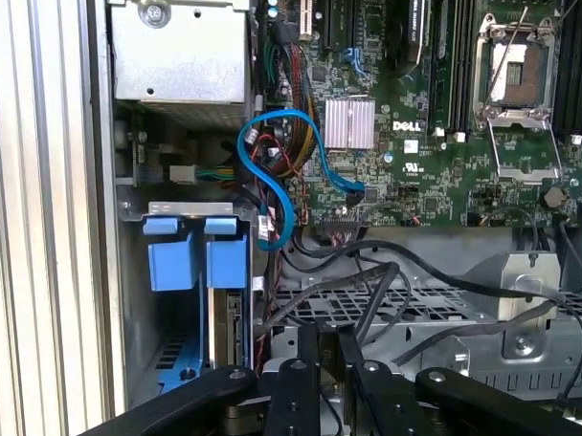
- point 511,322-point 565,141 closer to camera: point 511,322
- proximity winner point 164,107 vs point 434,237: point 164,107
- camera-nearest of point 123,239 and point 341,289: point 123,239
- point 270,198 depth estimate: 297 millimetres
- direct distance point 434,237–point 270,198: 179 millimetres
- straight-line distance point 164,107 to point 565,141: 359 millimetres
